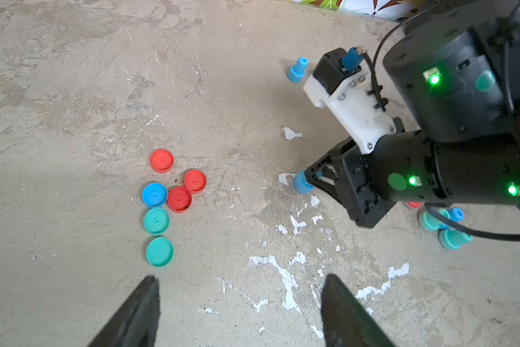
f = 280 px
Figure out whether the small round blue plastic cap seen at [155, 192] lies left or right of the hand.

Left.

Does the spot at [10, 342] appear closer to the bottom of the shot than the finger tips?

Yes.

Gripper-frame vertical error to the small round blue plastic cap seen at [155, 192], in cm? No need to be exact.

Down: 10 centimetres.

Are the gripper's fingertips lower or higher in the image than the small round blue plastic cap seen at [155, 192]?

Lower.

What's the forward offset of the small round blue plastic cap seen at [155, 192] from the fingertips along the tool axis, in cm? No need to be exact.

~18 centimetres.

